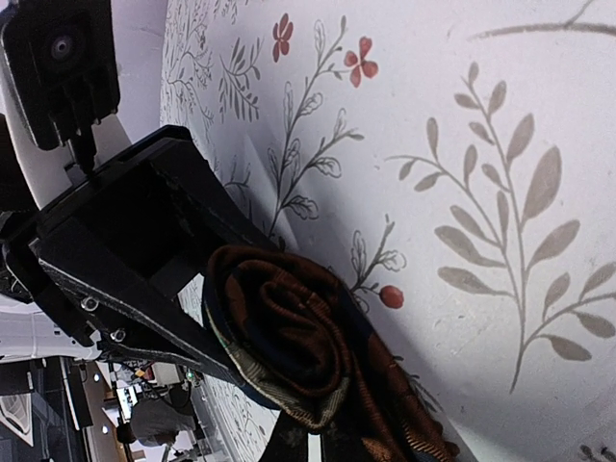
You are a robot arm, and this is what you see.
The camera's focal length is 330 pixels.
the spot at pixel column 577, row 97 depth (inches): 1.3
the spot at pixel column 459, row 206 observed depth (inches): 2.2
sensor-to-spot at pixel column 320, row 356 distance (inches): 3.0
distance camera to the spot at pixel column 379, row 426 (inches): 2.7
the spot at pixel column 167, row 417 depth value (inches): 84.3
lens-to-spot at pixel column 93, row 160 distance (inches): 4.4
